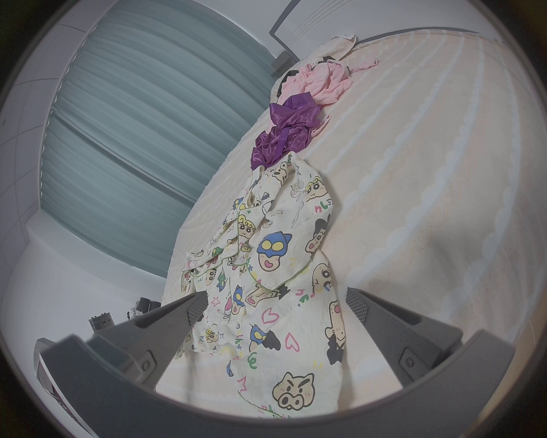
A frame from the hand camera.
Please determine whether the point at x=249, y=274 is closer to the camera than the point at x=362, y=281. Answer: no
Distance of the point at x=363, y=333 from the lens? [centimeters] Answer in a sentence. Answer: I'd estimate 9.6 centimeters.
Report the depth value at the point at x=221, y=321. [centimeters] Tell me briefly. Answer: 22.6 centimeters or so.
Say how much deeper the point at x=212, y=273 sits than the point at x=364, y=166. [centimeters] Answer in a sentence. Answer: The point at x=212, y=273 is 17.3 centimeters farther back.
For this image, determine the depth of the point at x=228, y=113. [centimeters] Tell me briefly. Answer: 118.0 centimeters from the camera.
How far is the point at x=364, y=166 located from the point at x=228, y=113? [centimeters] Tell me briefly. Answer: Best guess: 146.7 centimeters.
